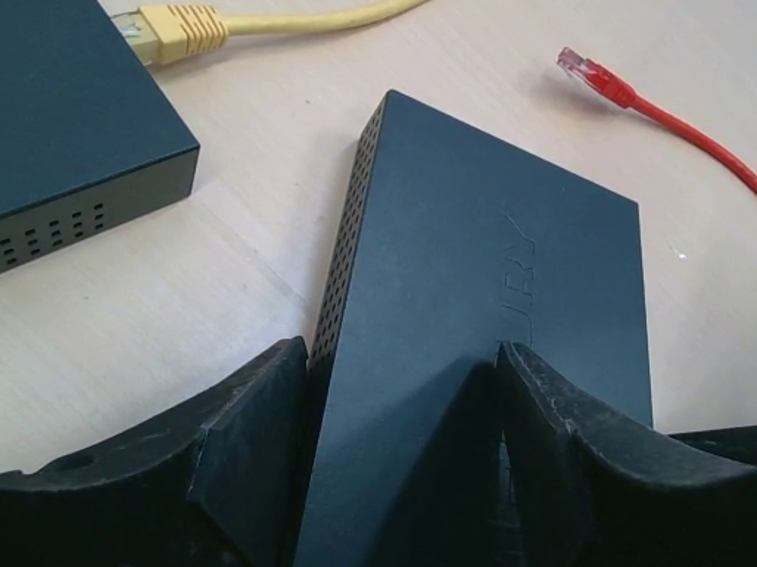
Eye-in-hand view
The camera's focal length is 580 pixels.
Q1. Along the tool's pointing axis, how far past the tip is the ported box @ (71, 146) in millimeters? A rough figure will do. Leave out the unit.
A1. 21

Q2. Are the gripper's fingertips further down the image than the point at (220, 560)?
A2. no

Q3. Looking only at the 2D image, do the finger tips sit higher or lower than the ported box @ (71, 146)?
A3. lower

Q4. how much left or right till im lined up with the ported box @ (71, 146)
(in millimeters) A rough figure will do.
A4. 72 to the left

